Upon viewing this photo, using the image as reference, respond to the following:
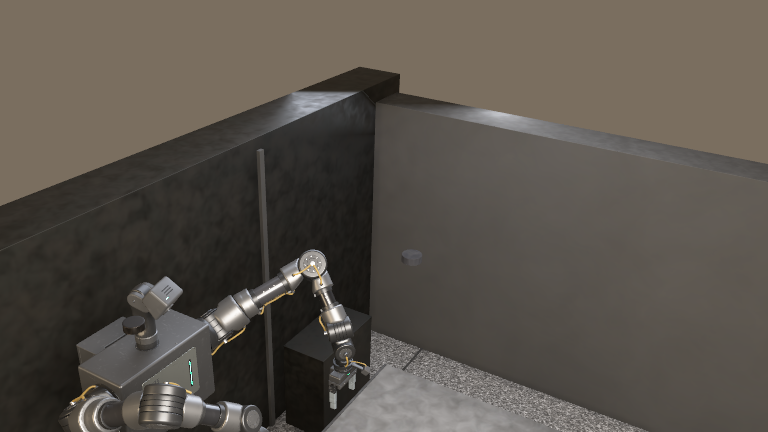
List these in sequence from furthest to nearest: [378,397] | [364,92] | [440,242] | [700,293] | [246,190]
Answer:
[440,242] > [364,92] > [700,293] > [246,190] > [378,397]

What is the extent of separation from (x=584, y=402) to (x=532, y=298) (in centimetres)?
66.4

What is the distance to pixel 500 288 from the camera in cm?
390.7

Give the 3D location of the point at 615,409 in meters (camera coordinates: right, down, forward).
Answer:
(1.251, 1.046, 3.827)

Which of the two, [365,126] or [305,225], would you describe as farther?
[365,126]

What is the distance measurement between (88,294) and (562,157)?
2211mm

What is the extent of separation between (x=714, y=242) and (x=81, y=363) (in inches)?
105.47

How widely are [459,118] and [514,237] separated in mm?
692

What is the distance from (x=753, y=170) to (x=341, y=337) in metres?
2.04

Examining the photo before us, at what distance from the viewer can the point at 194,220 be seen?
279.9cm

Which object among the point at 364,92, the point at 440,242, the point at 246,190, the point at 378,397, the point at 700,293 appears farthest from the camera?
the point at 440,242

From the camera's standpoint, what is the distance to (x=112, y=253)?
97.07 inches

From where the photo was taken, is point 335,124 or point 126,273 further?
point 335,124

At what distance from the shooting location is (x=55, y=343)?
2.34m

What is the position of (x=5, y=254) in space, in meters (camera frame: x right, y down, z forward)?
(-1.122, 0.114, 2.099)

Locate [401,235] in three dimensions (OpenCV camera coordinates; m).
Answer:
(0.102, 0.113, 4.111)

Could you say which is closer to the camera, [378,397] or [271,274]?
[378,397]

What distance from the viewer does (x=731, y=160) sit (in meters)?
3.25

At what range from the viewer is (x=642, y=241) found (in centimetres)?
340.2

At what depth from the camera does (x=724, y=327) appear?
11.017 ft

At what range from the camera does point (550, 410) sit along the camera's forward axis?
3.90 metres

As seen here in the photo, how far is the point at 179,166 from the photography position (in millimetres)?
2697

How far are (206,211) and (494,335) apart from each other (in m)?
1.93
